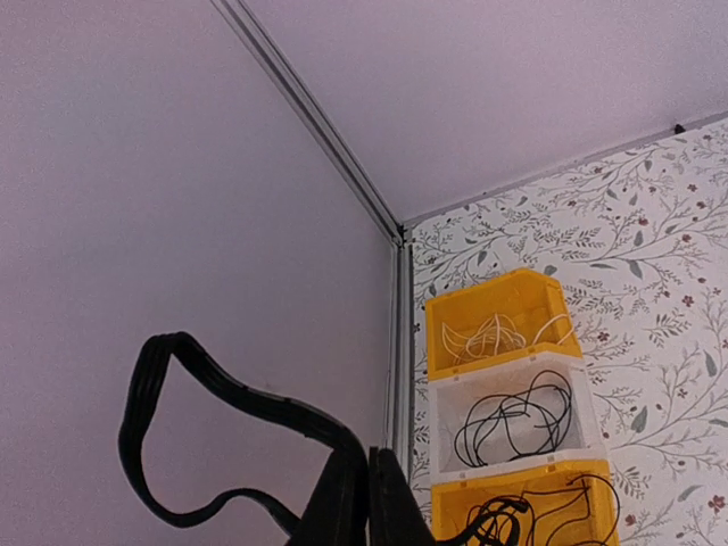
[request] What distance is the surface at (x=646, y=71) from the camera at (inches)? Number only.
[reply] 18.8
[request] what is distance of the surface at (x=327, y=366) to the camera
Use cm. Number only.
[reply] 47.2
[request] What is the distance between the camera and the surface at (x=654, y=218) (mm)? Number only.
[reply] 460
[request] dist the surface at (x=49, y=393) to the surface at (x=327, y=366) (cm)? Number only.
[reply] 33.1
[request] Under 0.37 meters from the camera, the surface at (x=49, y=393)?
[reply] yes
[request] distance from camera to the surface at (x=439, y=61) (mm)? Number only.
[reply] 537
